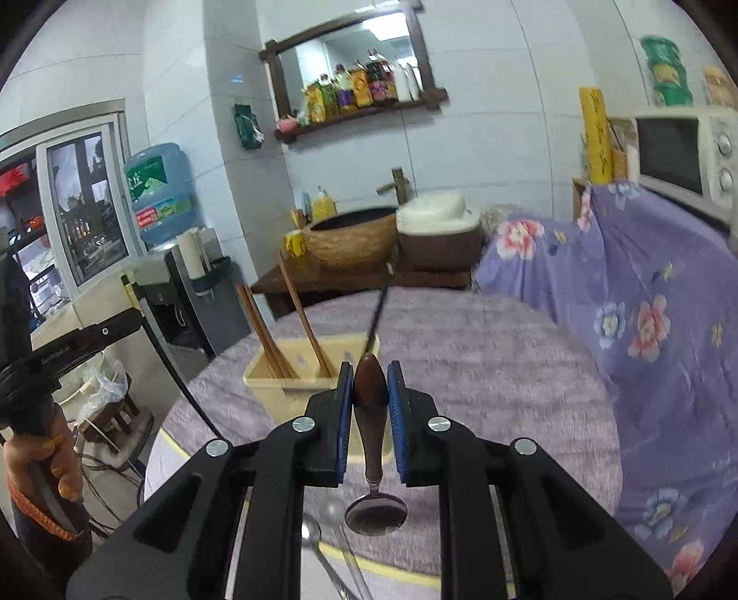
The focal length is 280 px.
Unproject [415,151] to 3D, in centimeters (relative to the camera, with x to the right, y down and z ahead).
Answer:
(18.6, -59.8, 104.5)

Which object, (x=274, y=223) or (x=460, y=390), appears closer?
(x=460, y=390)

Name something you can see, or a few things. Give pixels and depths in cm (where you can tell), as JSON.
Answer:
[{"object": "spoon", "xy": [371, 418], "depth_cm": 10.9}, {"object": "holder", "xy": [307, 379]}, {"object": "flowered purple cover", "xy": [646, 299]}, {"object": "purple cloth", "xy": [497, 369], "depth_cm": 40.4}]

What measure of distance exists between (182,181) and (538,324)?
1249mm

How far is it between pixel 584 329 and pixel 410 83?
1.026 metres

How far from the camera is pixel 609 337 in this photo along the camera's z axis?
57.5cm

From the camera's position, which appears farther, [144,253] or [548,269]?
[144,253]

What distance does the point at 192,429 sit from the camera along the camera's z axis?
401mm

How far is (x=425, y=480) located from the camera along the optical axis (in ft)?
0.204

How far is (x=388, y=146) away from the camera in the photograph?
1063 millimetres

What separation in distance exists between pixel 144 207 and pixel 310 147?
767 millimetres

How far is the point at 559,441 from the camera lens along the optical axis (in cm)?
26.1

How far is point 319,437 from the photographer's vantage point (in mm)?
73

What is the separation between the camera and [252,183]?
1027mm

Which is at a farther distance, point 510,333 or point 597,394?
point 510,333

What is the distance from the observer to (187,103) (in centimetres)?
76.1

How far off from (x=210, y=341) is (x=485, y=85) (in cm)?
150.5

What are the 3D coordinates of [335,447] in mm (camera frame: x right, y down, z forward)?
(-9, 40, 68)
